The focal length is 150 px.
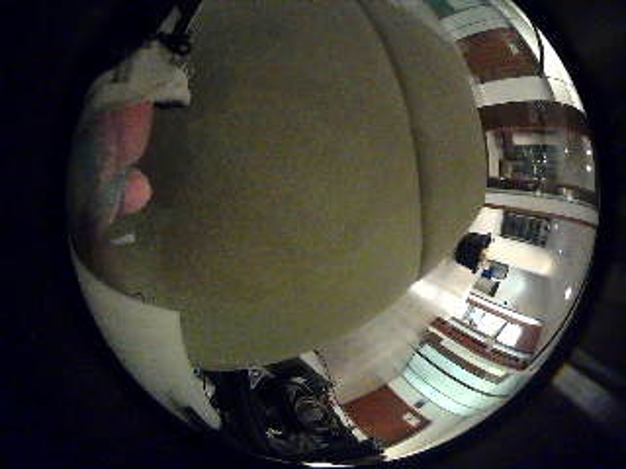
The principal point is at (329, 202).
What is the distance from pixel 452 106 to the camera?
247 millimetres

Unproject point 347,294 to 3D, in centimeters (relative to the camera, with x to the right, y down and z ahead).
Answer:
(1.8, 11.5, 16.0)

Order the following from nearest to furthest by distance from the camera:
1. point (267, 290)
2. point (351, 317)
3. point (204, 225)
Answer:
1. point (204, 225)
2. point (267, 290)
3. point (351, 317)

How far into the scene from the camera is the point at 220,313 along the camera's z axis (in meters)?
0.098

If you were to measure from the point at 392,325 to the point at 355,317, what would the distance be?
1.454 meters

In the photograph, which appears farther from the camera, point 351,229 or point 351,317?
point 351,317

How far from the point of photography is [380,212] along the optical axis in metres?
0.166

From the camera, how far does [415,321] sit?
1281 mm

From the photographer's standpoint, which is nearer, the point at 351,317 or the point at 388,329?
the point at 351,317

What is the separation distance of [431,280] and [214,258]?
1759mm

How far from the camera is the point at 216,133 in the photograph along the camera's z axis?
89 mm

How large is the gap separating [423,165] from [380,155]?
3.60 inches

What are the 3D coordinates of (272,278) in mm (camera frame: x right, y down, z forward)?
(-55, 73, 120)

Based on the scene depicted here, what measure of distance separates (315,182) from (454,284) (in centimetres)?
265.4

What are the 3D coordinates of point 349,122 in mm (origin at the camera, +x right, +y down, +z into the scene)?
(17, -79, 137)

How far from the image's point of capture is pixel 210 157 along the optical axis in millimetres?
88

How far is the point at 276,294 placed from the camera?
0.123 meters

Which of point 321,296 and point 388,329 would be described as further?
point 388,329

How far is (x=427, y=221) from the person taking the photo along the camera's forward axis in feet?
0.712

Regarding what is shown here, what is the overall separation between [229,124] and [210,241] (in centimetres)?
9.5

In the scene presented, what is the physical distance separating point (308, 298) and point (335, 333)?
0.099 metres

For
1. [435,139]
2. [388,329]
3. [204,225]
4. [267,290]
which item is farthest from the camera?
[388,329]

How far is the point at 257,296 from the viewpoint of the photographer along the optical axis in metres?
0.115
